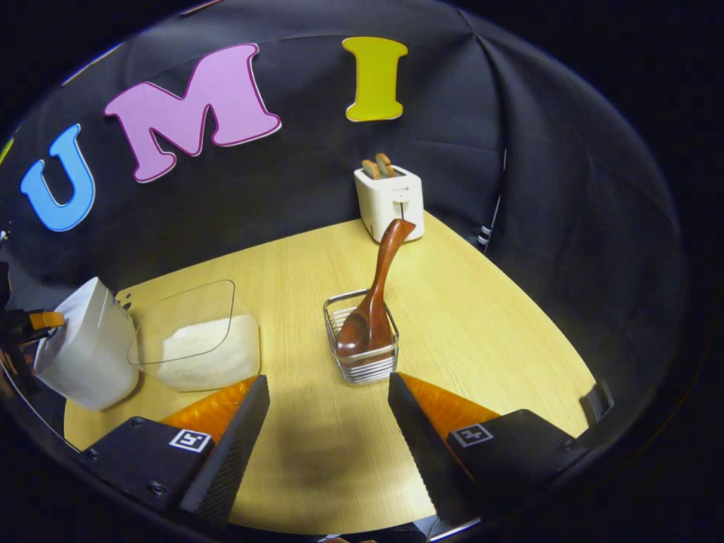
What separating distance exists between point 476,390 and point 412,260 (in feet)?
1.051

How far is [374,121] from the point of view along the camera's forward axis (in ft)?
1.619

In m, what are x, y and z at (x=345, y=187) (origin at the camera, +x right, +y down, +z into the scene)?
(-0.036, -0.252, 0.605)

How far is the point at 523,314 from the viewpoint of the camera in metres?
0.351

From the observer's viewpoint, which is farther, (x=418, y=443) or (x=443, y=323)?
(x=443, y=323)

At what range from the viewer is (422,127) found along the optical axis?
20.56 inches

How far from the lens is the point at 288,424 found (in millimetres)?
246

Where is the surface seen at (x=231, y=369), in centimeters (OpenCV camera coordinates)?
(-16.9, 14.9, 26.5)

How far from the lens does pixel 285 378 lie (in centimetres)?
30.7

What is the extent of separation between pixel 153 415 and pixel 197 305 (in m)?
0.265

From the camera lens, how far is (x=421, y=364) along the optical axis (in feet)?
1.019

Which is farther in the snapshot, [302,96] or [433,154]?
[433,154]

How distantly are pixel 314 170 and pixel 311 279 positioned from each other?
0.990 feet

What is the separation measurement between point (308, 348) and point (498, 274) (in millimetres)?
388

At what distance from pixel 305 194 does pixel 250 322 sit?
0.389 m

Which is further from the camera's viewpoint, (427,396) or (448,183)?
(448,183)

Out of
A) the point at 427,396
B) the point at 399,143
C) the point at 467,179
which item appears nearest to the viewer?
the point at 427,396

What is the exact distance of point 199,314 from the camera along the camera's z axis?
1.233 ft

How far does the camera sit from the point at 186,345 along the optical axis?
333mm

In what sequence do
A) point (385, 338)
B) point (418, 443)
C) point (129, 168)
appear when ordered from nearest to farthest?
point (418, 443) < point (385, 338) < point (129, 168)

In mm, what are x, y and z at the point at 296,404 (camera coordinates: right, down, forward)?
(-80, 203, 271)

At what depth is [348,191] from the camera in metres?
0.618

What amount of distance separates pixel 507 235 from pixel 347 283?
536mm
